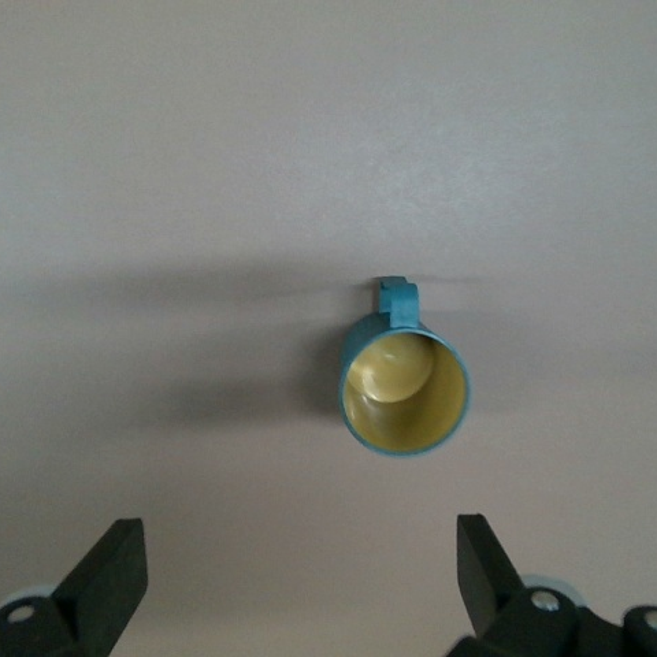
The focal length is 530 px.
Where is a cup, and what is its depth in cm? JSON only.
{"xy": [404, 389], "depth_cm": 41.7}
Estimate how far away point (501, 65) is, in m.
0.375
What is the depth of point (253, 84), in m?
0.376
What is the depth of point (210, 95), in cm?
37.7
